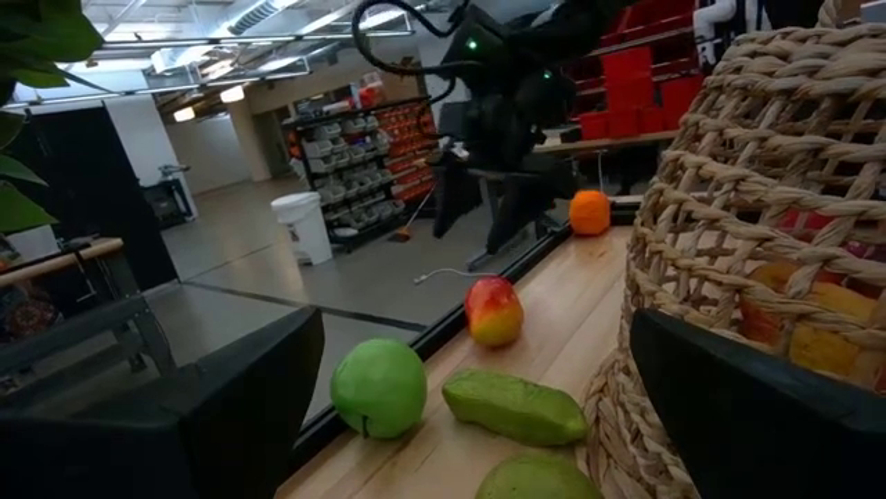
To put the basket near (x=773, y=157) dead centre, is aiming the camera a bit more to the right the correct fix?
yes
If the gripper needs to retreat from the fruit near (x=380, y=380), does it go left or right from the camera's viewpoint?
right
